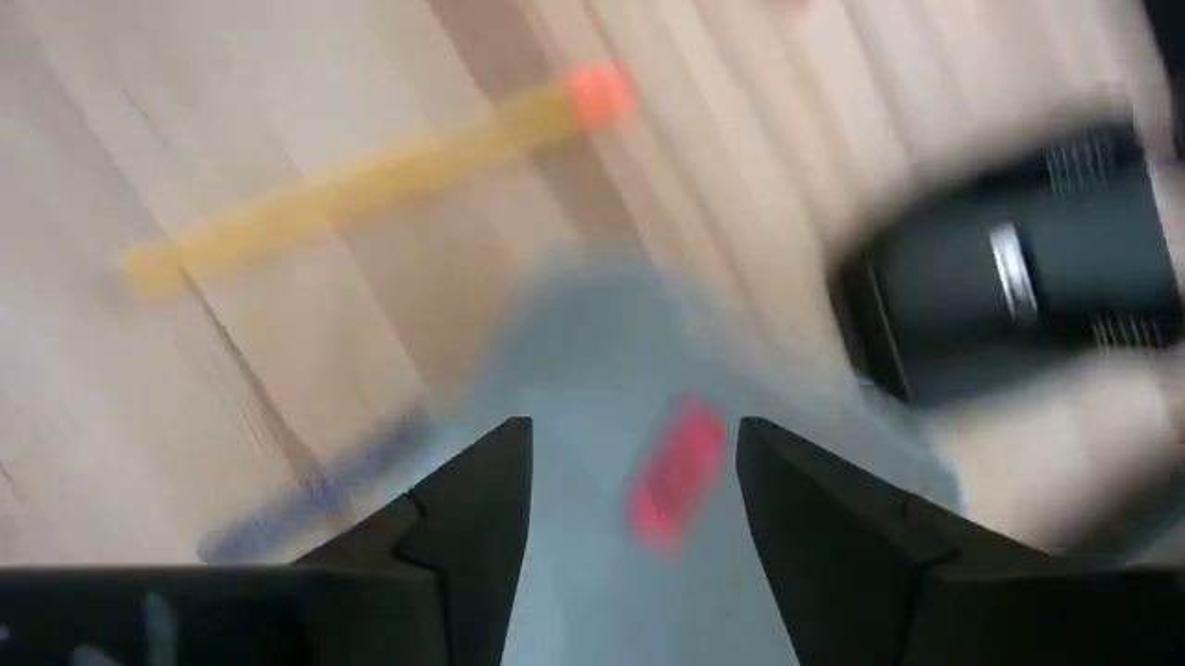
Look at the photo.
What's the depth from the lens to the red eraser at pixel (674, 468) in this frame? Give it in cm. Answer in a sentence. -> That's 22.7 cm.
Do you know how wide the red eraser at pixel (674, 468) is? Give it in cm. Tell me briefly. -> 2.7 cm or so.
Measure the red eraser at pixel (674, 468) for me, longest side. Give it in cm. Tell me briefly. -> Best guess, 5.7 cm.
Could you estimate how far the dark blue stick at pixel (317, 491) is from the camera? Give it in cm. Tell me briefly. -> Around 20.5 cm.
